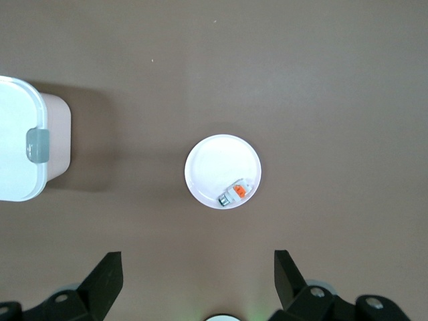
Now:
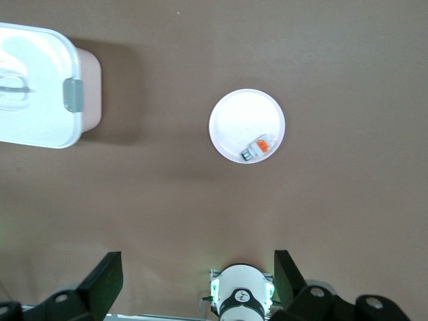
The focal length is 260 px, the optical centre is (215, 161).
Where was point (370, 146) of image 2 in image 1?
[346, 189]
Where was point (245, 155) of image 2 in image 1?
[222, 200]
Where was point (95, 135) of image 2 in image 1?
[63, 181]
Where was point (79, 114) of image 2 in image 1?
[44, 165]
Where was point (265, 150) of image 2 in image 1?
[242, 195]
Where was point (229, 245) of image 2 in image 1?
[208, 294]
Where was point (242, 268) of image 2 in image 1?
[223, 318]
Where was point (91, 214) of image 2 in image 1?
[57, 266]
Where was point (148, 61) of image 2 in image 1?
[121, 106]
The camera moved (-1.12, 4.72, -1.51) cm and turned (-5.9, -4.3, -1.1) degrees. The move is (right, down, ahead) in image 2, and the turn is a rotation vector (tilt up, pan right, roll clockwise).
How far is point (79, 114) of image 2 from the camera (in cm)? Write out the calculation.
In image 1: (44, 165)
Lens distortion: small
With the camera's turn undone = (44, 165) rotated by (5.9, 4.3, 1.1) degrees = (70, 136)
Disparity in y = 136 - 114 = 22 px
Pixels from centre = 136 - 161 = -25 px
Depth = (focal length * move down - pixels from centre * move ahead) / disparity = (260 * 4.72 - (-25) * (-1.51)) / 22 = (1227.2 - 37.75) / 22 = 1189.45 / 22 = 54.1 cm
